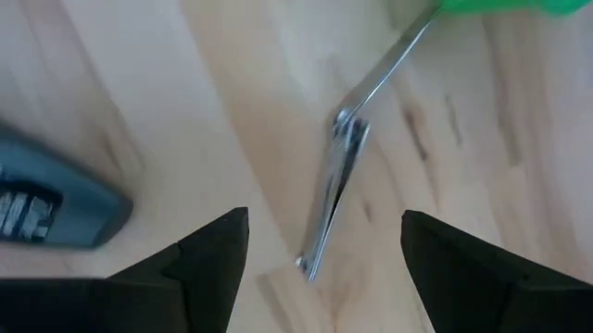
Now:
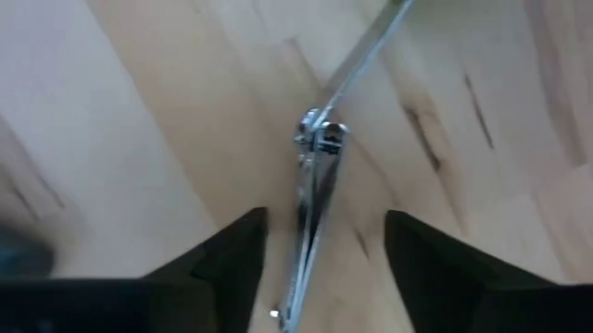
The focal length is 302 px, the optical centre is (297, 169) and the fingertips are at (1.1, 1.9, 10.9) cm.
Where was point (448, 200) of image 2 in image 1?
[430, 184]
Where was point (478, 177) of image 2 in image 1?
[450, 168]
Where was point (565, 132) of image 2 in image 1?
[508, 142]
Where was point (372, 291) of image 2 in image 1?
[375, 248]
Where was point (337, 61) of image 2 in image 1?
[360, 77]
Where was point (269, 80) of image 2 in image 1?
[312, 85]
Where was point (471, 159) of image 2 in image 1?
[446, 154]
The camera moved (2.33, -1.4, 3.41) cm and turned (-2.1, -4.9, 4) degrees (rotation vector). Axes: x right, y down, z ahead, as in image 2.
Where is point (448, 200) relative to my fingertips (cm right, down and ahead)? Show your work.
Match in image 1: (430, 184)
Lens distortion: small
Without the rotation = (430, 184) rotated by (2.1, 4.9, -4) degrees = (462, 163)
Shift in y = 163 - 200 = -37 px
Pixels from centre = 163 - 169 = -6 px
Depth = (focal length * move down - pixels from centre * move ahead) / shift = (302 * (-1.4) - (-6) * 3.41) / (-37) = (-422.8 - (-20.46)) / (-37) = -402.34 / (-37) = 10.9 cm
Right of the camera = (x - centre x) * depth / focal length = (448 - 297) * 10.9 / 302 = 5.5 cm
Down from the camera = (y - centre y) * depth / focal length = (200 - 169) * 10.9 / 302 = 1.1 cm
Offset = (right, down, depth) - fingertips = (5.5, 1.1, 10.9) - (1.1, 1.9, 10.9) = (4.4, -0.8, 0.0) cm
Between the fingers? maybe
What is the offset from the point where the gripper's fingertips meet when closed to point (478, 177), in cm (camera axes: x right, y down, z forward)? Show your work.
Match in image 1: (450, 168)
Lens distortion: small
Without the rotation = (450, 168) rotated by (2.1, 4.9, -4) degrees = (483, 144)
Shift in y = 144 - 177 = -33 px
Pixels from centre = 144 - 169 = -25 px
Depth = (focal length * move down - pixels from centre * move ahead) / shift = (302 * (-1.4) - (-25) * 3.41) / (-33) = (-422.8 - (-85.25)) / (-33) = -337.55 / (-33) = 10.2 cm
Right of the camera = (x - centre x) * depth / focal length = (478 - 297) * 10.2 / 302 = 6.1 cm
Down from the camera = (y - centre y) * depth / focal length = (177 - 169) * 10.2 / 302 = 0.3 cm
Offset = (right, down, depth) - fingertips = (6.1, 0.3, 10.2) - (1.1, 1.9, 10.9) = (5.0, -1.6, -0.7) cm
Between the fingers? no
